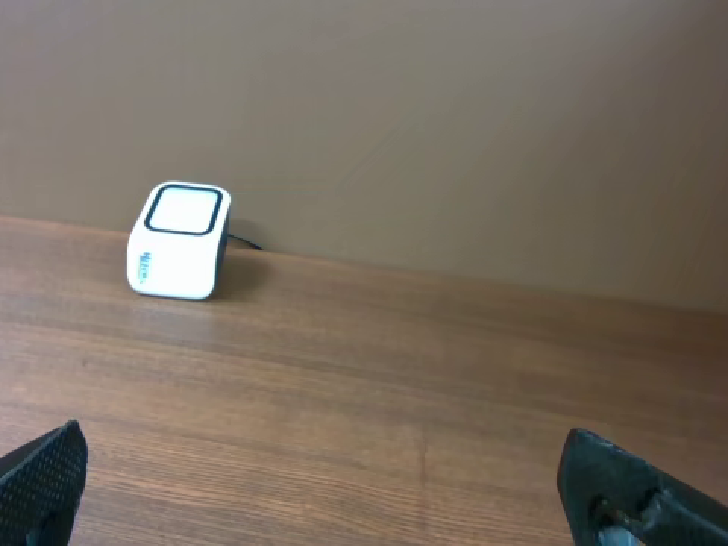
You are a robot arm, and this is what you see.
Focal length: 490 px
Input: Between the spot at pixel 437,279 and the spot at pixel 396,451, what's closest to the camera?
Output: spot at pixel 396,451
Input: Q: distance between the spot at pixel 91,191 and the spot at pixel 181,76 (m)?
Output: 0.193
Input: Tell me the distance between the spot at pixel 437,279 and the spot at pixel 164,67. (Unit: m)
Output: 0.407
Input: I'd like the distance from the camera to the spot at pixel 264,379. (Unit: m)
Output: 0.397
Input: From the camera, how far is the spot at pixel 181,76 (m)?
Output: 0.542
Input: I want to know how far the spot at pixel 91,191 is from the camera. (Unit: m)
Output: 0.599
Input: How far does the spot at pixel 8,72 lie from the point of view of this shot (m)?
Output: 0.537
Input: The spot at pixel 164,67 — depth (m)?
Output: 0.537
